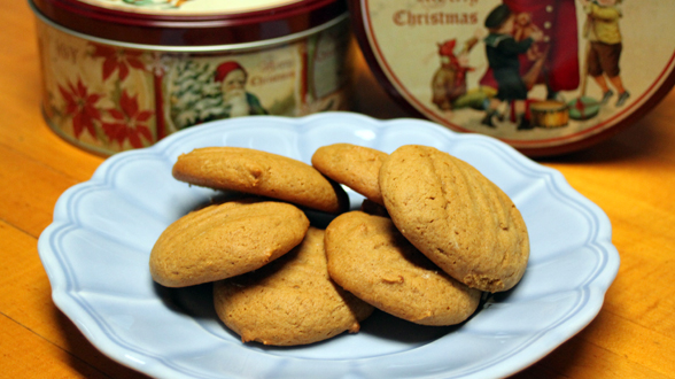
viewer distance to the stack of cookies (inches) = 13.4
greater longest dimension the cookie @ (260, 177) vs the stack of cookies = stack of cookies
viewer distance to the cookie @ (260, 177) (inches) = 13.7
